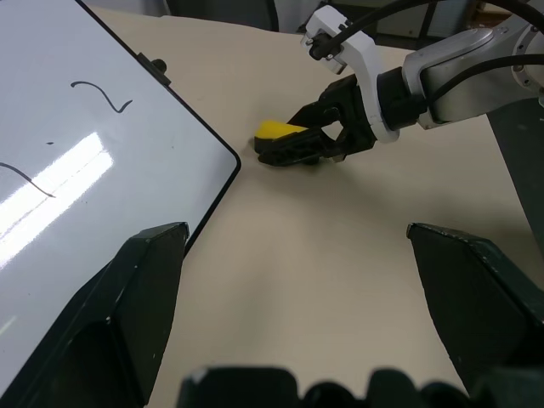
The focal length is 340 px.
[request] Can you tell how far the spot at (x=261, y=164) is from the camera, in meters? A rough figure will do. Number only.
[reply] 0.34
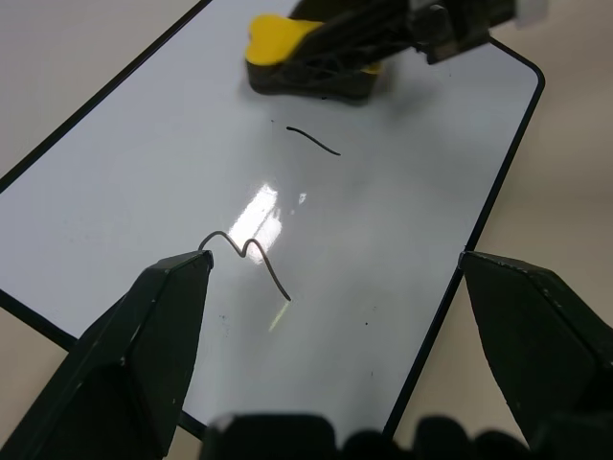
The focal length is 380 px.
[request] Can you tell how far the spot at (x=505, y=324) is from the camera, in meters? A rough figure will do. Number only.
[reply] 0.08
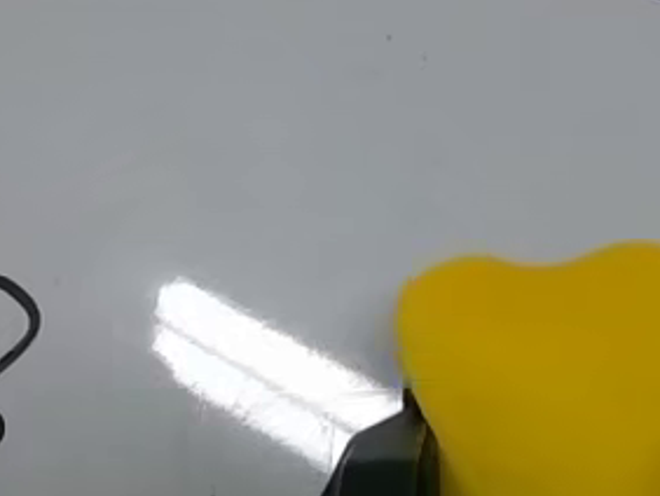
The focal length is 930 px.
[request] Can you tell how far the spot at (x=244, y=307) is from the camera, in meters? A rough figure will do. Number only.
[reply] 0.13
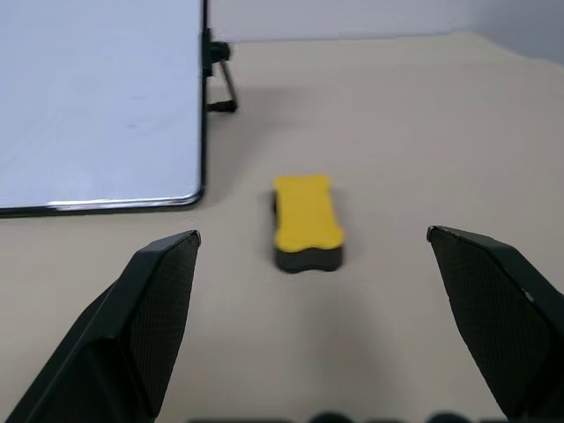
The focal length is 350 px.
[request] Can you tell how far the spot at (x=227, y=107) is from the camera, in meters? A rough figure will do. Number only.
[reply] 0.33
